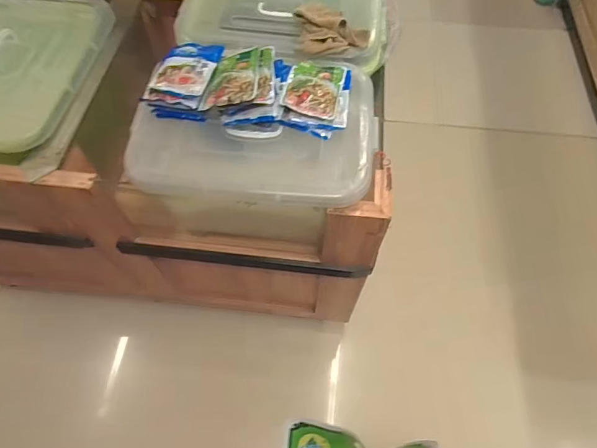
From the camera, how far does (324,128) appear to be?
761 mm

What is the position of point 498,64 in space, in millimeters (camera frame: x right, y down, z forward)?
(974, -777, 1947)

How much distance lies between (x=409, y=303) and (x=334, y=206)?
131.4cm

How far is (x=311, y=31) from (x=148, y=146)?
434 mm

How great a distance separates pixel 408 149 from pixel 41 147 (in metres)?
1.396

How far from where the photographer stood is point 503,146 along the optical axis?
1759mm

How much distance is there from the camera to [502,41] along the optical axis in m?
1.907

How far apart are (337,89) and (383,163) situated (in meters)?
0.175

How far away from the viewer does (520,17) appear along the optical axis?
2.138 meters

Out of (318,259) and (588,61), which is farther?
(588,61)

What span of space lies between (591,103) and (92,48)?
2028mm

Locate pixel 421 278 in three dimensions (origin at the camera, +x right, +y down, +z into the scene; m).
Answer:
(0.578, 0.259, 1.881)

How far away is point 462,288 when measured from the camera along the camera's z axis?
1.812m

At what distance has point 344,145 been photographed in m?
0.764

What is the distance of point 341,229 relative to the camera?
0.782 metres

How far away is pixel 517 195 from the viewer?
1.794 meters

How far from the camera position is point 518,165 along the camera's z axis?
1768 millimetres

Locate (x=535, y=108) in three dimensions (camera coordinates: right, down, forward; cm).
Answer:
(114.1, -55.3, 191.7)

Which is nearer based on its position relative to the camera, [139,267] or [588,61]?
[139,267]

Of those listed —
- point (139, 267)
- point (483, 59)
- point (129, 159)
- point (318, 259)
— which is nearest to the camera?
point (129, 159)

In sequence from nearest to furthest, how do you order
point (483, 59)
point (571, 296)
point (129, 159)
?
point (129, 159) → point (571, 296) → point (483, 59)

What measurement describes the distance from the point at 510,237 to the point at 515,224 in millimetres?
64
